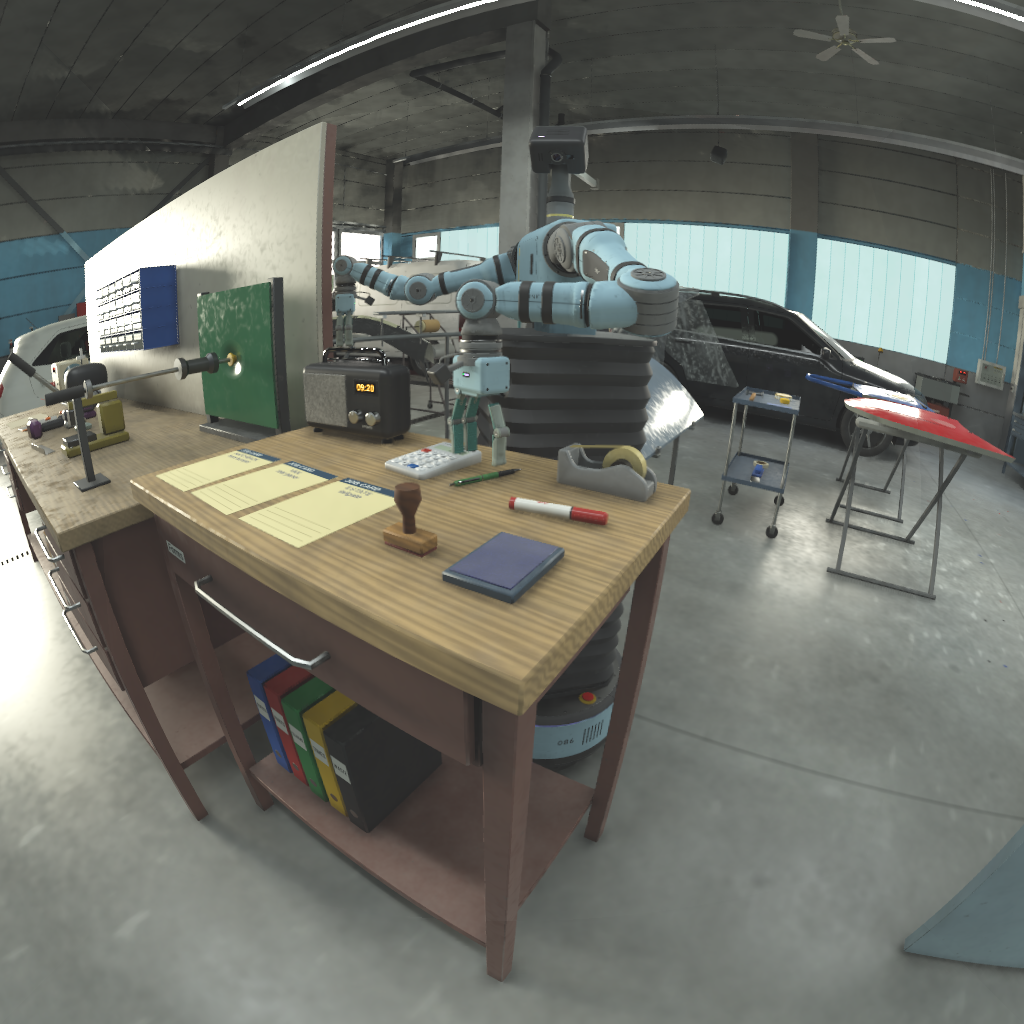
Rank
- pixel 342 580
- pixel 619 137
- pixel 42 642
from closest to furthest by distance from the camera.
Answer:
pixel 342 580 < pixel 42 642 < pixel 619 137

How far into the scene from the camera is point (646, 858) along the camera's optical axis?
1101mm

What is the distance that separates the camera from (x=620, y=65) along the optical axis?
5391 millimetres

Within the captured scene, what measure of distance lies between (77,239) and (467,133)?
776.5 cm

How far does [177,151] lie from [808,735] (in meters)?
10.798

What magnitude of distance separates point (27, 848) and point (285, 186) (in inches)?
78.29

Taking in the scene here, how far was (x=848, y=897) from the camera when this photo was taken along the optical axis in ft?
2.894

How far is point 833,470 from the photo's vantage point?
4427 mm

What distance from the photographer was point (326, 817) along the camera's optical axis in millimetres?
1005

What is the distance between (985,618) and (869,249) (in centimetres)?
766.0

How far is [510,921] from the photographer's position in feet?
2.178

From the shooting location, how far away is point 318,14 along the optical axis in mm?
3796

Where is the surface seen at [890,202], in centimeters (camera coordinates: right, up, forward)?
(640.6, 523.8, 606.2)

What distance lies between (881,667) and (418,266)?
8108 mm

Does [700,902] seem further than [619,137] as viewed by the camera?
No

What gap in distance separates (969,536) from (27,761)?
5664 millimetres

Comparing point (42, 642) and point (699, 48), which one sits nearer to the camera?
point (42, 642)

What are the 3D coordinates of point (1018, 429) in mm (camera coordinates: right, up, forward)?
(6851, 1116, 4604)

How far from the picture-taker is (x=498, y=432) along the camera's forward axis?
742 mm

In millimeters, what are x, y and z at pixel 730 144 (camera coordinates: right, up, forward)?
(3930, 6610, 7165)

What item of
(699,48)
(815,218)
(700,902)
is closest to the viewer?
(700,902)

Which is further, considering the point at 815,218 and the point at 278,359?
the point at 815,218

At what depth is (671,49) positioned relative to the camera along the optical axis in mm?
4684
